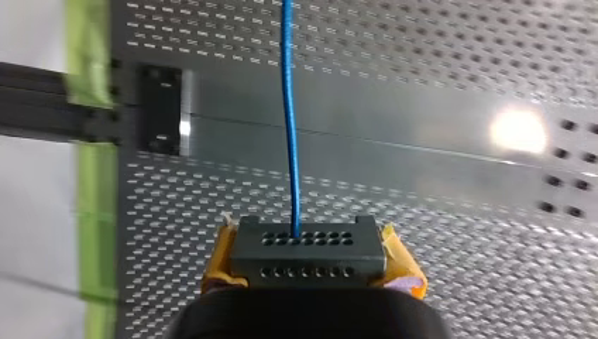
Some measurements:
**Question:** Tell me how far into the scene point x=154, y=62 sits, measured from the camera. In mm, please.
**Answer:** 478 mm

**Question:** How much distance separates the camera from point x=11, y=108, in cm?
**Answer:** 52.1 cm

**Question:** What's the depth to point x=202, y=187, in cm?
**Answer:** 50.9 cm

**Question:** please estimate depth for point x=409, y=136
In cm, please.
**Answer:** 46.9 cm

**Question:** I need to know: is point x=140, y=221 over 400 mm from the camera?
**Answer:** Yes

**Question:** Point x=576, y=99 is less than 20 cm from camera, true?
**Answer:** No

